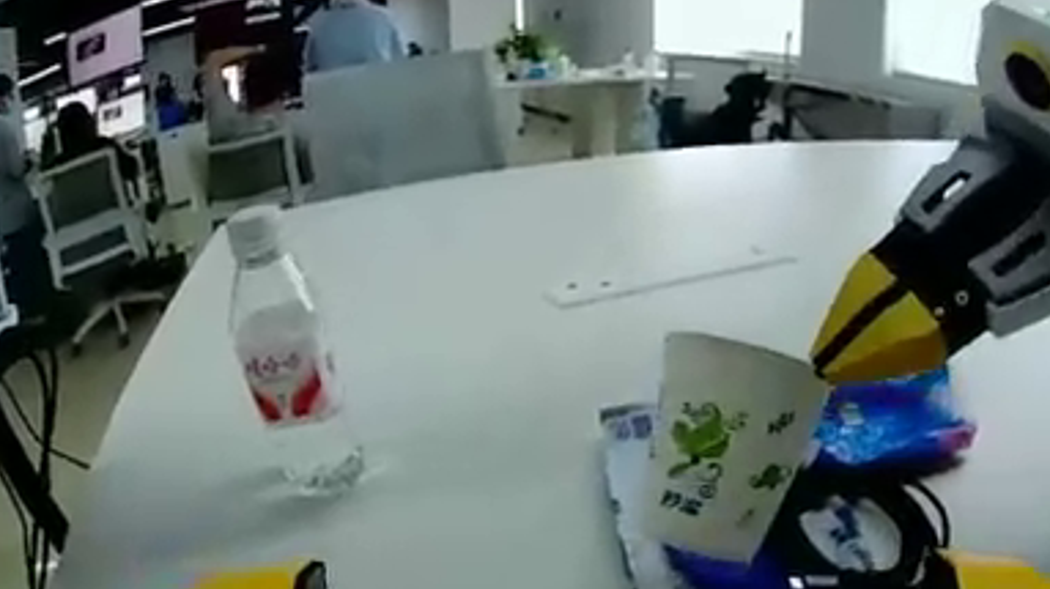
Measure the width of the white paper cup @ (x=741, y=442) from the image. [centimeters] Around 6.1cm
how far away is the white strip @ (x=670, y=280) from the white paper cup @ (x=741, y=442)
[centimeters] Around 39.4cm
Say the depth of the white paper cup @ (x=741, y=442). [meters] Around 0.214m
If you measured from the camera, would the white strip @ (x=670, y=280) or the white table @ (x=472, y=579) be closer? The white table
